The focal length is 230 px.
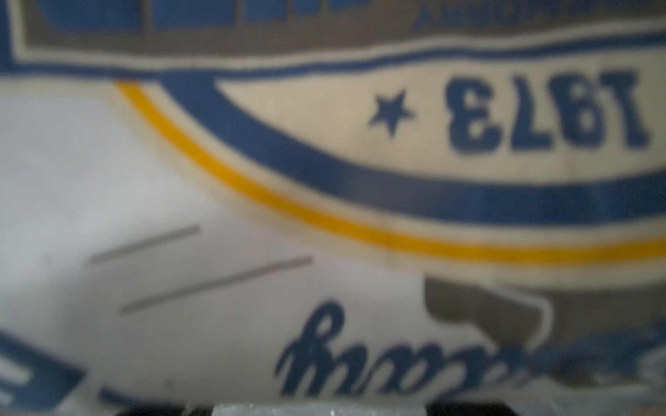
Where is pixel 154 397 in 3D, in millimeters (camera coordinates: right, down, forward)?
(-43, 46, 61)

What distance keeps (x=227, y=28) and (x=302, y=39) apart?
0.019 m

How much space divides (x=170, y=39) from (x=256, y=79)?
2.3cm

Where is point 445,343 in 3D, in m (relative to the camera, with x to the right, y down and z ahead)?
(0.035, 0.036, 0.065)

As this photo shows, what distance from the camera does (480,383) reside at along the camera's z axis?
6.6 cm

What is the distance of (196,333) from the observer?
0.061 metres

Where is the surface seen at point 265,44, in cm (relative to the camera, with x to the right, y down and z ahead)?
(-1.3, -3.8, 5.8)

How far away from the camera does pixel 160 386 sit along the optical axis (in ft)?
0.201

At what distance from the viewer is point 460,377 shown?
6.6 centimetres

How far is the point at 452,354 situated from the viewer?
65 millimetres

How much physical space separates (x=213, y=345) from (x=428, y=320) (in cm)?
5.8

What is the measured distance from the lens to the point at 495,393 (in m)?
0.067

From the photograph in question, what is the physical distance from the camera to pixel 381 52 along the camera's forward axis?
5.8 cm

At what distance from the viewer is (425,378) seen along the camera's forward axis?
67 mm

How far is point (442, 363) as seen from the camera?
0.215ft
